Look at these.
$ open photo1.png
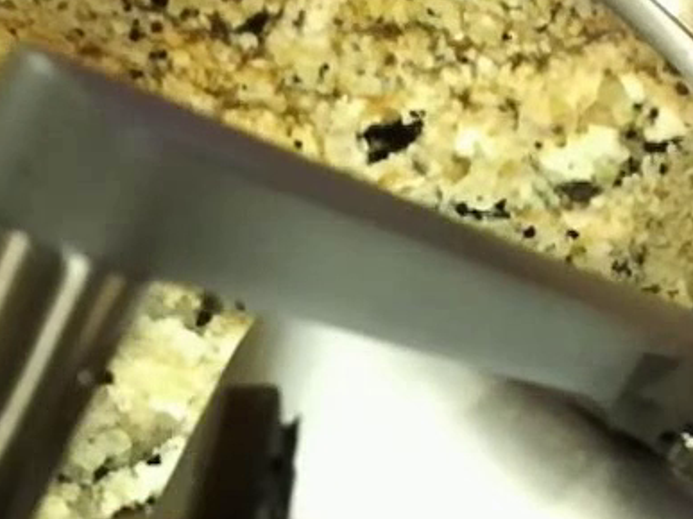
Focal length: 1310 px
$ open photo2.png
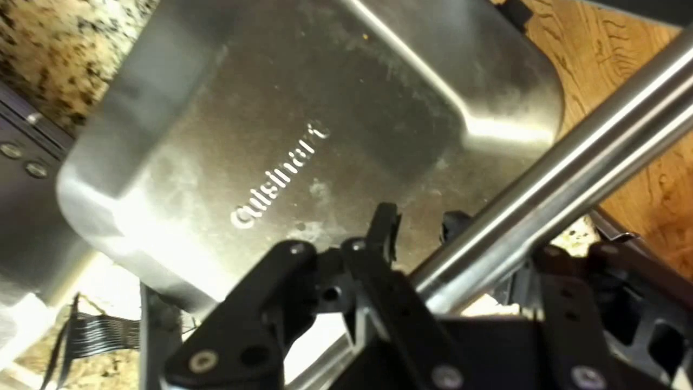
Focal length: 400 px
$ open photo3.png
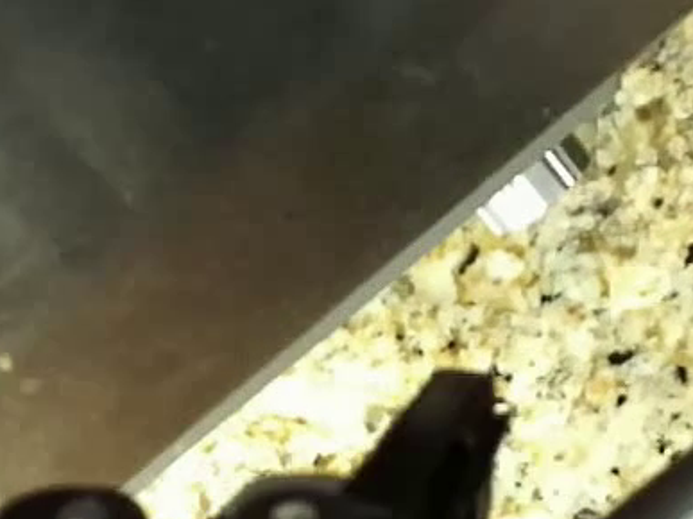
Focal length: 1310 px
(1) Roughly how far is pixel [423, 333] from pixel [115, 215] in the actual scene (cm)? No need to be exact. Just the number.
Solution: 21
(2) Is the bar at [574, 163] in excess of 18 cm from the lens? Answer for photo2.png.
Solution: no
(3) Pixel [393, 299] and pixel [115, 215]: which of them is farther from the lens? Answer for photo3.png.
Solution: pixel [393, 299]
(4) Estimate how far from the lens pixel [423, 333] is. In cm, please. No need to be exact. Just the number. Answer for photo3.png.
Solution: 39
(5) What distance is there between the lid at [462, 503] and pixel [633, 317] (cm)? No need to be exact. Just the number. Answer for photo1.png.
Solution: 5
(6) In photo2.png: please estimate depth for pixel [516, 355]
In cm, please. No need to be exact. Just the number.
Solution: 8
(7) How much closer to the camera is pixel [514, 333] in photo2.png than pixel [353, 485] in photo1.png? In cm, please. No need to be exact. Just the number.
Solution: 13
